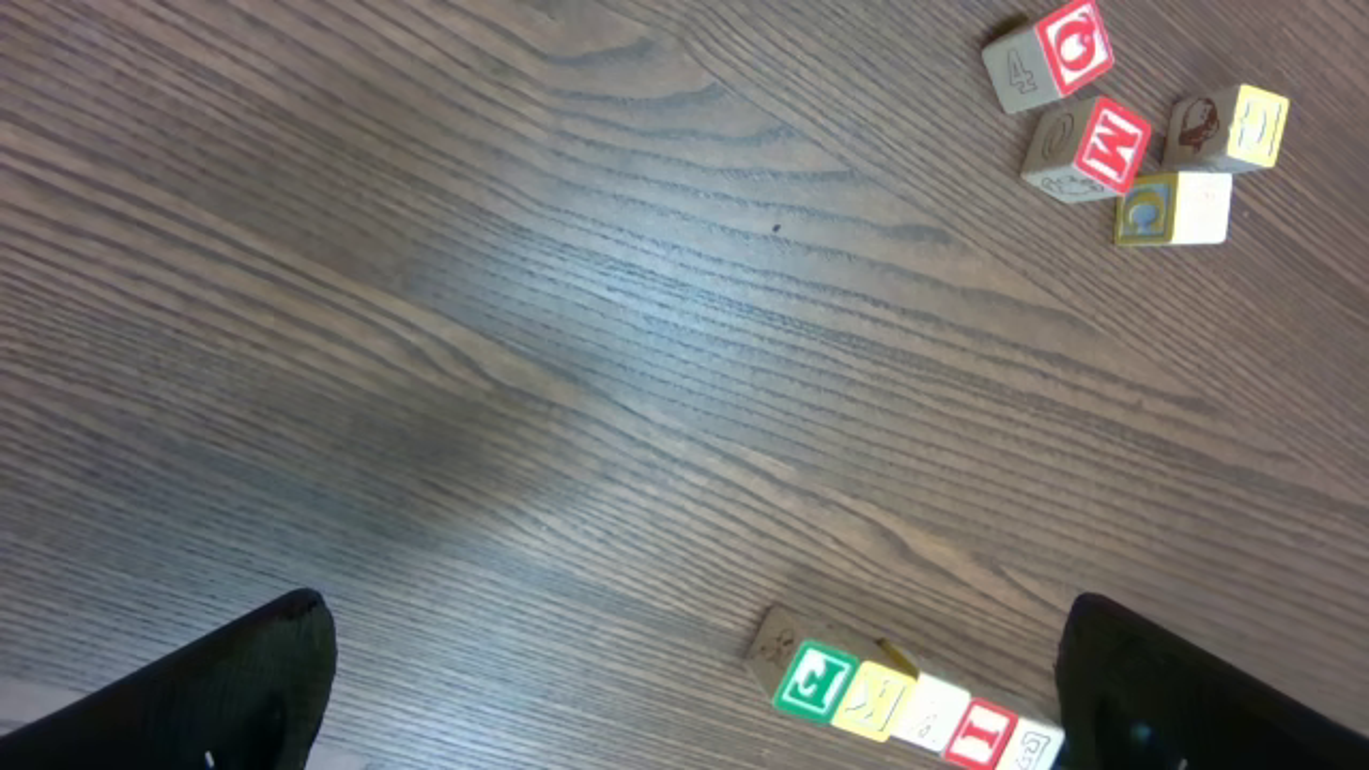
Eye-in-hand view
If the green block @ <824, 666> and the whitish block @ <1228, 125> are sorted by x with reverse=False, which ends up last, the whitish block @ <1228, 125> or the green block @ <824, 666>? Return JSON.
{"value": "the whitish block"}
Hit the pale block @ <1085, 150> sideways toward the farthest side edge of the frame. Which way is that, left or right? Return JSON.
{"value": "left"}
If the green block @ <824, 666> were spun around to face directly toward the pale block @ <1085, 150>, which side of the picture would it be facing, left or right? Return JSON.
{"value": "right"}
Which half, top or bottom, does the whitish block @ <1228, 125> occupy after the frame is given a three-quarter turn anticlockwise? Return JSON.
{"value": "bottom"}
